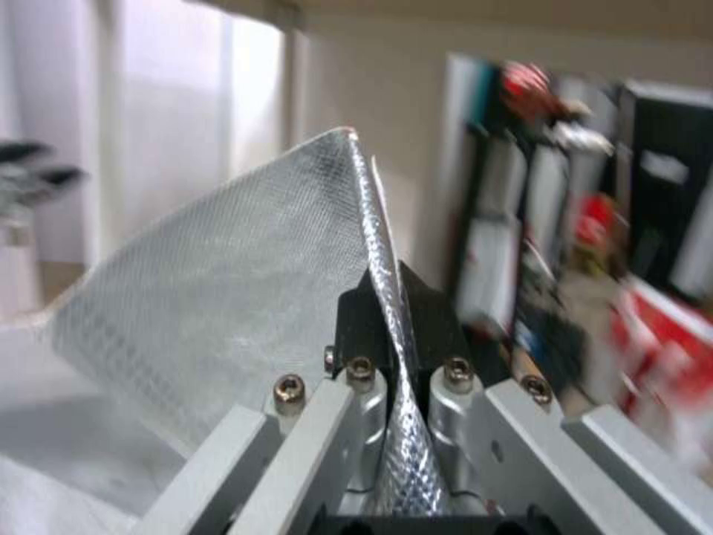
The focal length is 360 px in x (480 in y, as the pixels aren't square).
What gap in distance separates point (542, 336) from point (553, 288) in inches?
5.33

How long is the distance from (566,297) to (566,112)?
529mm

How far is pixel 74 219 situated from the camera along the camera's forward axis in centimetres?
117.0

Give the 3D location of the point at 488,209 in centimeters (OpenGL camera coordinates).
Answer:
(37.2, 12.4, -102.7)

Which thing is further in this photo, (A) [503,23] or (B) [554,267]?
(B) [554,267]

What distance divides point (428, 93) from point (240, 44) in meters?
0.791

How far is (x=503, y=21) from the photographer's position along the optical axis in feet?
1.996

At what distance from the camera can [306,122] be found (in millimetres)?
1136

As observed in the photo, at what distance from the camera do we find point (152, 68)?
1152 mm

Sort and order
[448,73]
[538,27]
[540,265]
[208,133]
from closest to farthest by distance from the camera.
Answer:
1. [538,27]
2. [448,73]
3. [540,265]
4. [208,133]

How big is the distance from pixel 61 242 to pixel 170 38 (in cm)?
61.9

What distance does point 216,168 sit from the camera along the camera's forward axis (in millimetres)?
1421

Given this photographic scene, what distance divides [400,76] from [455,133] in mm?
184

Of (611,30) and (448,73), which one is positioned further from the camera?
(448,73)

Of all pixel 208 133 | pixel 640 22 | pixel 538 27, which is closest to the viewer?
pixel 640 22

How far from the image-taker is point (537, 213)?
3.179 feet

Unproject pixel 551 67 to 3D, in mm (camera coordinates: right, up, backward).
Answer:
(323, 250, -597)

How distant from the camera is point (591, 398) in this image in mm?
1124

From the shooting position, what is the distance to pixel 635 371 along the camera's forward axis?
1.004 m

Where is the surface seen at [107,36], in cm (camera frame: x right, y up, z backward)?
(-48.1, 33.2, -68.5)

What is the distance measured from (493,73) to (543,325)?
2.361 feet

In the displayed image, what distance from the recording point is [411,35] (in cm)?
74.6

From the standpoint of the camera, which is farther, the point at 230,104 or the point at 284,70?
the point at 230,104
